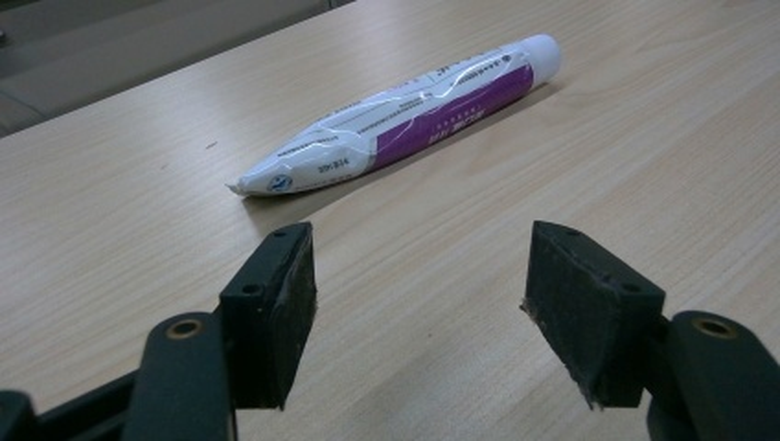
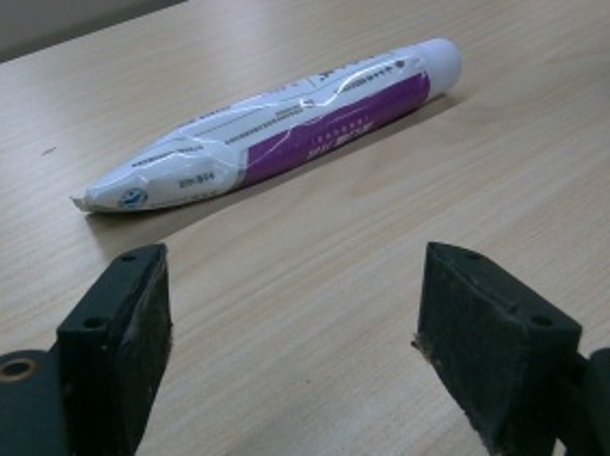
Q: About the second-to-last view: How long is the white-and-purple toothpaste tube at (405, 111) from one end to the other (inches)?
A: 7.5
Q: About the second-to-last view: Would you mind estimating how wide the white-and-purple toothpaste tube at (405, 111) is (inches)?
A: 1.4
